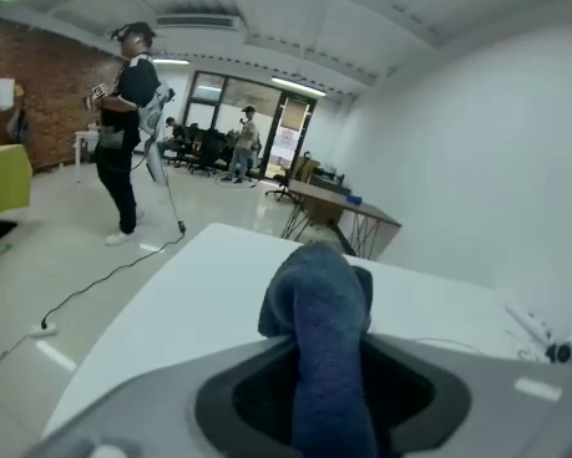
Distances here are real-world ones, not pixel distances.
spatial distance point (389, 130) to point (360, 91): 2.38 m.
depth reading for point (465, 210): 0.83 m.
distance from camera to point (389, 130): 1.99 m.
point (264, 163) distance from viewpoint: 4.95 m.
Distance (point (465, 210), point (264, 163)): 4.72 m.
